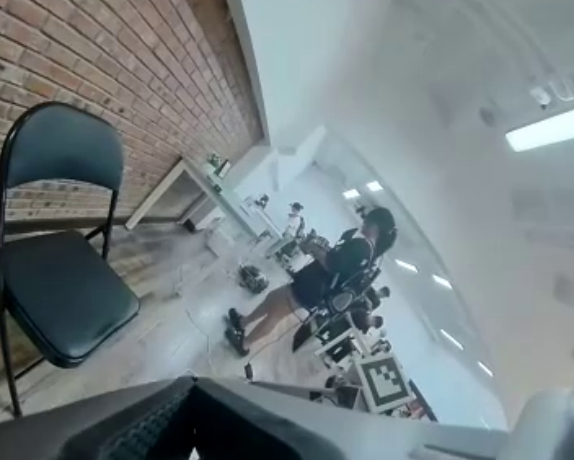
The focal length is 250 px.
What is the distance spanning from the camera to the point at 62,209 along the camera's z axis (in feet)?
3.03

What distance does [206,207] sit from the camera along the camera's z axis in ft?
9.38

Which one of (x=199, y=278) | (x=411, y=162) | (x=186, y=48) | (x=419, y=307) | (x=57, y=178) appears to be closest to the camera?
(x=57, y=178)

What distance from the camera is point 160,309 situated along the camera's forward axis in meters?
1.36

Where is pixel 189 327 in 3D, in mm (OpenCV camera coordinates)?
(-632, 667, 1501)

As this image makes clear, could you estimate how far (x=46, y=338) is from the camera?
1.054 ft

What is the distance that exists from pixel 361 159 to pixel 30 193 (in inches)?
125.84

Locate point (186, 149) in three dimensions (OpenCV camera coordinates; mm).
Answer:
(-675, -598, 1635)

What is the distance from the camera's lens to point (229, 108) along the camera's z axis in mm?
1674

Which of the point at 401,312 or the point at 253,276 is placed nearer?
the point at 253,276

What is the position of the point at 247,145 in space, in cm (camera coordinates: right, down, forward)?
(-39.3, -91.4, 264.3)

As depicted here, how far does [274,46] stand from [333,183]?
13.973 feet

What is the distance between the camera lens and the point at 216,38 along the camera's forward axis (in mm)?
1020

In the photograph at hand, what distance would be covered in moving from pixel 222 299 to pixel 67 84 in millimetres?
2141

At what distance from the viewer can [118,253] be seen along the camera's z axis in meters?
1.35

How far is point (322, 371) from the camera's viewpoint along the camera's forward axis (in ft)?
11.91

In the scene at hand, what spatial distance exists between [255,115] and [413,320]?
14.061 ft

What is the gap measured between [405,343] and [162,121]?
16.003 ft

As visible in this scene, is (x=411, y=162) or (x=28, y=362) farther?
(x=411, y=162)

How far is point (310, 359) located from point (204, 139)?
3.26 meters

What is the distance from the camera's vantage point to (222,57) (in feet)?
3.86

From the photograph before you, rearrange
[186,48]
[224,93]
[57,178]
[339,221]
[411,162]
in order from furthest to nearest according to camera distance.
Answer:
1. [339,221]
2. [411,162]
3. [224,93]
4. [186,48]
5. [57,178]

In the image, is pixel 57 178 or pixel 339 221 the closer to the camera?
pixel 57 178
